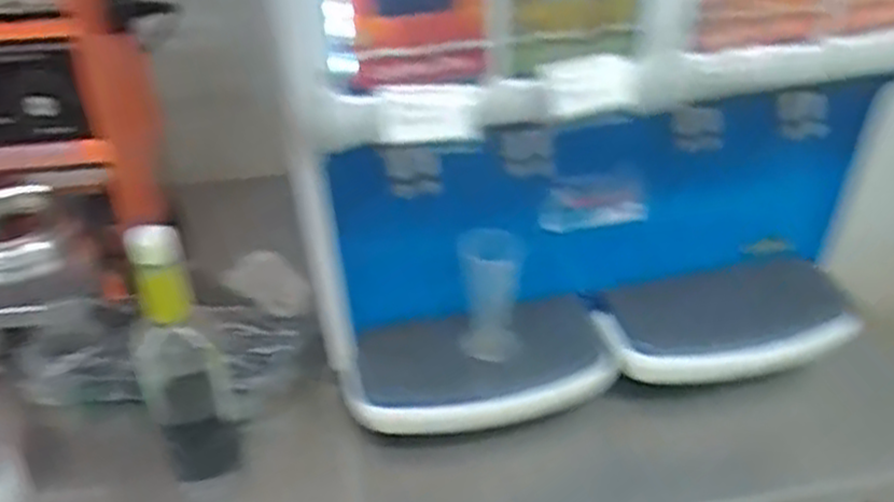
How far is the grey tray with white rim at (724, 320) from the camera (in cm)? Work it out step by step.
Endpoints: (606, 344), (846, 298)
Real span ≈ 25.5 cm
Span in pixels = √((846 - 606)² + (344 - 298)²) = 244 px
Focal length ≈ 860 px
Distance from the camera = focal length · real span / span in pixels = 860 · 25.5 / 244 = 89.9 cm
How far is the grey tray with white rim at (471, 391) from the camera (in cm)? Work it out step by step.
Endpoints: (343, 396), (608, 349)
Real span ≈ 27.2 cm
Span in pixels = √((608 - 343)² + (396 - 349)²) = 269 px
Distance from the camera = focal length · real span / span in pixels = 860 · 27.2 / 269 = 87.0 cm
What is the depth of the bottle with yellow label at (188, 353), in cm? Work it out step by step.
Endpoints: (129, 227), (221, 475)
Real span ≈ 24.5 cm
Span in pixels = √((221 - 129)² + (475 - 227)²) = 265 px
Distance from the camera = focal length · real span / span in pixels = 860 · 24.5 / 265 = 79.5 cm
